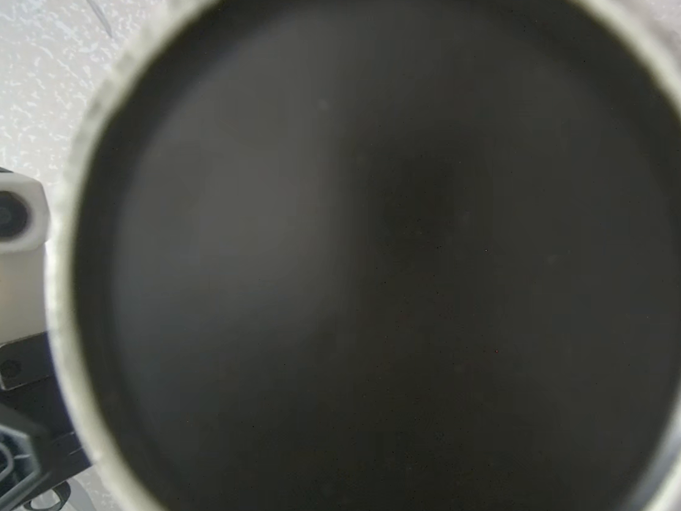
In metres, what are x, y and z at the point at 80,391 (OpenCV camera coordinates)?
(-0.035, 0.017, 0.058)

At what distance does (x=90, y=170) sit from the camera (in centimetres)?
5.7

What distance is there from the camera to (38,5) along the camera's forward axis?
0.665 meters

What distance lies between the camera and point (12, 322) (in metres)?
0.215

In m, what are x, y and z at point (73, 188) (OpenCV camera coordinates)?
(-0.032, -0.007, 0.055)

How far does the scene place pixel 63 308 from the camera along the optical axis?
0.196 ft

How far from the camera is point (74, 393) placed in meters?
0.059

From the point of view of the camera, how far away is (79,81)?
68.9 cm

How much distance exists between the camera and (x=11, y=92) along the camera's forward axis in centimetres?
65.8

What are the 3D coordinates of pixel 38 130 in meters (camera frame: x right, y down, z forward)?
(-0.439, -0.170, 0.674)

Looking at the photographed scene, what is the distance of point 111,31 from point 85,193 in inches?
30.72

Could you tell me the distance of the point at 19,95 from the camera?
662mm

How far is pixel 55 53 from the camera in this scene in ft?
2.214
